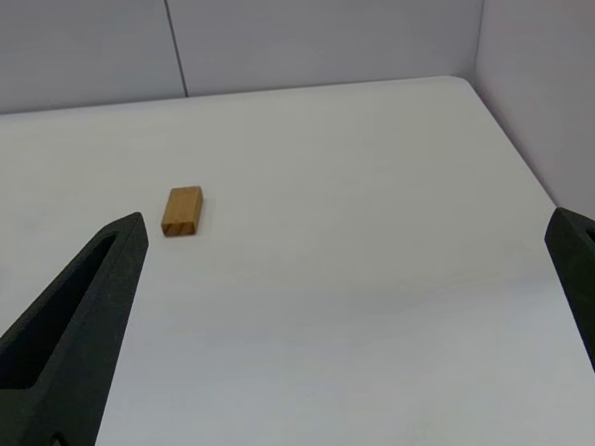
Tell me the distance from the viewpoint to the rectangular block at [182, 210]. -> 18.2 in.
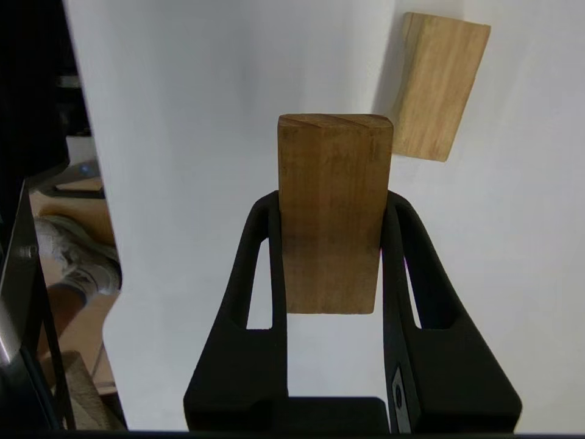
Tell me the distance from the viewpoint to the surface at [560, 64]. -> 9.3 in.
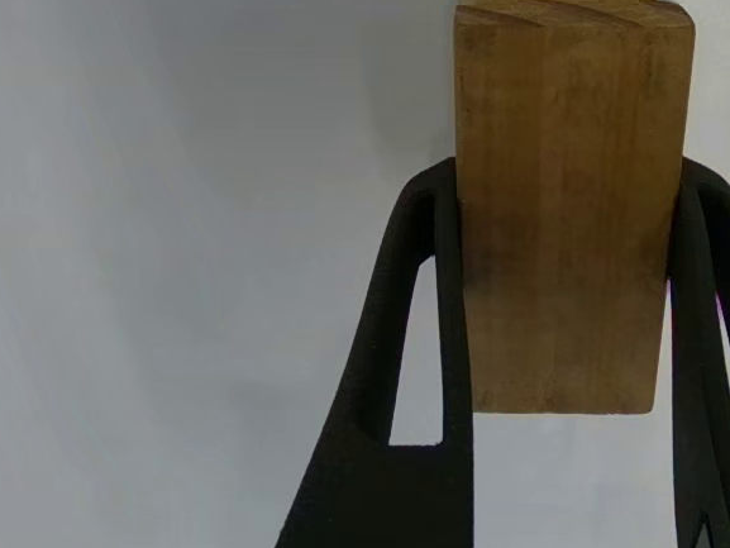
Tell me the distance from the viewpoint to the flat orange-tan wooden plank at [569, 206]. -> 4.9 in.
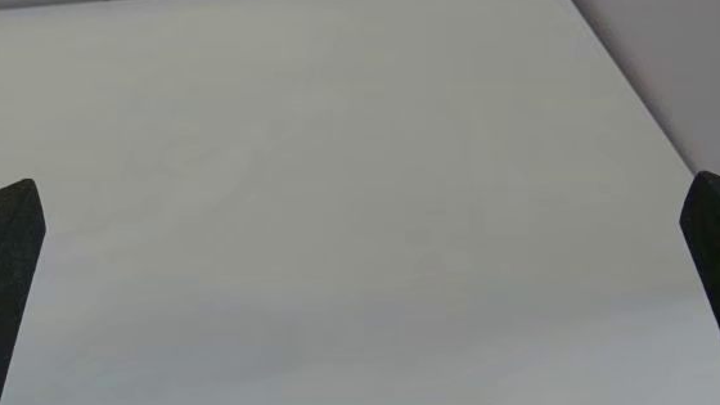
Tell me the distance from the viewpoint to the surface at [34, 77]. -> 22.9 in.
